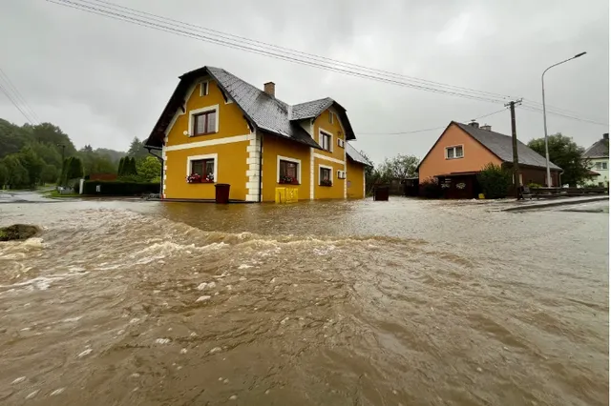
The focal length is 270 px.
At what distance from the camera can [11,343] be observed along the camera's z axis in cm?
123

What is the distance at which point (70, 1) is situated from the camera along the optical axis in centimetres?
909

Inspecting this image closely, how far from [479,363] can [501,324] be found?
1.39 feet

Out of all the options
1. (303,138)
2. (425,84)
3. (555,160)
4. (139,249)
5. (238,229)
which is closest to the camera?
(139,249)

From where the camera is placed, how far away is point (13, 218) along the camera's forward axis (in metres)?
5.54

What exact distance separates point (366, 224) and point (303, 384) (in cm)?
405

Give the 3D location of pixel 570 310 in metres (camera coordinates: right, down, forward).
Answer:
(1.52, 0.62, 1.52)

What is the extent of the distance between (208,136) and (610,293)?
13703 millimetres

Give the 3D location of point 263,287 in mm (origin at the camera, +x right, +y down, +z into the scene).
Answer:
(-301, 599, 1881)

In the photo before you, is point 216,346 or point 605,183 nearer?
point 216,346

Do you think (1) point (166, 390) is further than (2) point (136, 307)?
No

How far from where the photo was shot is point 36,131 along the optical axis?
7781 centimetres

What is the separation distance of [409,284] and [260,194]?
10.2 meters

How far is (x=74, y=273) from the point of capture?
2314 millimetres

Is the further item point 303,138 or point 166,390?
point 303,138

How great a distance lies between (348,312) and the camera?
58.9 inches

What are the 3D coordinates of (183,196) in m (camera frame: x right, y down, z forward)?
(-6.24, -0.32, 13.59)

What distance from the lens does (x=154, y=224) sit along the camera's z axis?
466 centimetres

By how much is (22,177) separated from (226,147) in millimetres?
56356

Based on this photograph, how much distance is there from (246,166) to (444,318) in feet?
36.4

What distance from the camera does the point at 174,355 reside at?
1.11m

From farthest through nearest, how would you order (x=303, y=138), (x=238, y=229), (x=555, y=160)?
1. (x=555, y=160)
2. (x=303, y=138)
3. (x=238, y=229)

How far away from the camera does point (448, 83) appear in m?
19.7
